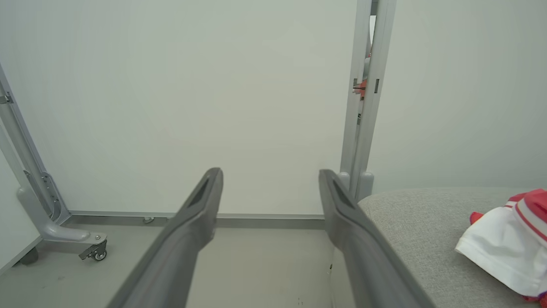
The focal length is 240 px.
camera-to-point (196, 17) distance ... 560 mm
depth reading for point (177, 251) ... 70 mm
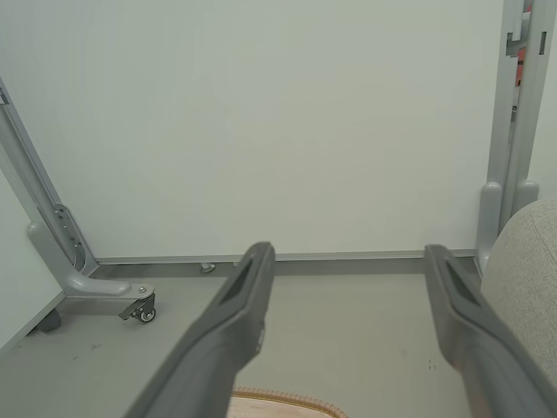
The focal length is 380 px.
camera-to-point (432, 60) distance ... 617 mm
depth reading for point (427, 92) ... 642 mm
